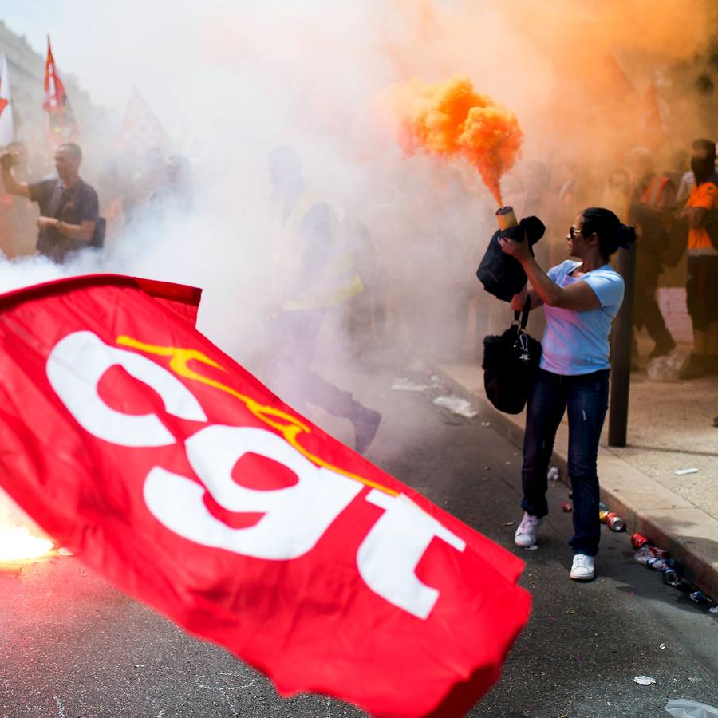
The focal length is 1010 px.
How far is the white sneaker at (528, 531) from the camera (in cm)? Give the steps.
Edges: (528, 514), (523, 548)
Physical span across the view: about 16.6 cm
Apparent span = sqrt((528 - 523)^2 + (548 - 514)^2) = 34 px
Distance from the camera = focal length * physical span / apparent span = 1010 * 16.6 / 34 = 493.1 cm
